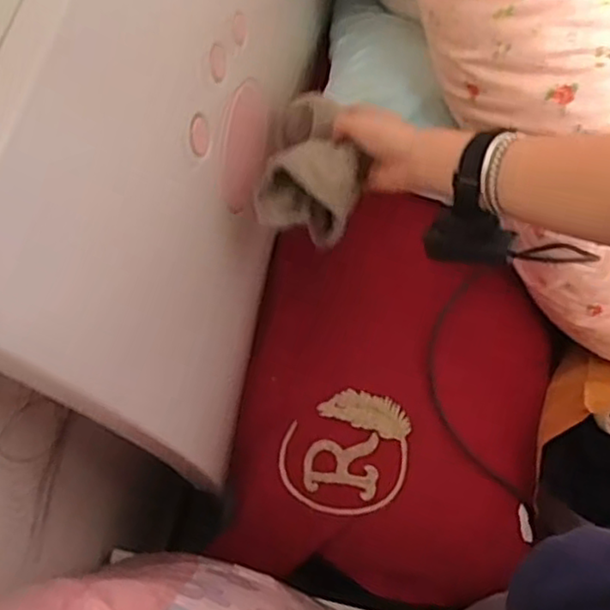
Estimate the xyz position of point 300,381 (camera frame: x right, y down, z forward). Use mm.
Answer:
(-5, 87, 757)

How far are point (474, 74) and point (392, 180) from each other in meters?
0.154

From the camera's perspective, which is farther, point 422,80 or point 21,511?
point 422,80

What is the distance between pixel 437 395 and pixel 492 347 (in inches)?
3.04

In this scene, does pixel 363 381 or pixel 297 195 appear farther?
pixel 363 381

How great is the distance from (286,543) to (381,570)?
0.381 feet

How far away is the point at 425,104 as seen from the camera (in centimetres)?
75.6

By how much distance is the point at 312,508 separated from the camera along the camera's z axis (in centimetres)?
72.9

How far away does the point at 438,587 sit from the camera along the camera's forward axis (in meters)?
0.723

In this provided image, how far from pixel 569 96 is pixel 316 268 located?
12.20 inches

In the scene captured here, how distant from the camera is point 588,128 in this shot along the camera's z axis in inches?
23.37

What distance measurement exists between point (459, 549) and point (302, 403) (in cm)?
22.6

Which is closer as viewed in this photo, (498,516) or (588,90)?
(588,90)

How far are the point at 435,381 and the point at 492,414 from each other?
0.070m

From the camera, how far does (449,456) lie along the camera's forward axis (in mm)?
702

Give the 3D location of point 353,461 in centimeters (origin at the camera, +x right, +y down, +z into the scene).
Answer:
(5.2, 16.5, 70.4)

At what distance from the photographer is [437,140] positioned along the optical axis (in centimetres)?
54.0

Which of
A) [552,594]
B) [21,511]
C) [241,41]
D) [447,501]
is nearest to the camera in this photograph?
[552,594]

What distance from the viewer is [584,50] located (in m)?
0.574

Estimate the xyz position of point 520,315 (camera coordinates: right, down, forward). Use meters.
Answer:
(0.231, 0.011, 0.719)

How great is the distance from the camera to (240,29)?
623 millimetres

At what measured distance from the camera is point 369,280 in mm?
725

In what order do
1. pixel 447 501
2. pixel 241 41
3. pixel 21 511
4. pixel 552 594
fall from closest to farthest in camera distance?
pixel 552 594
pixel 21 511
pixel 241 41
pixel 447 501
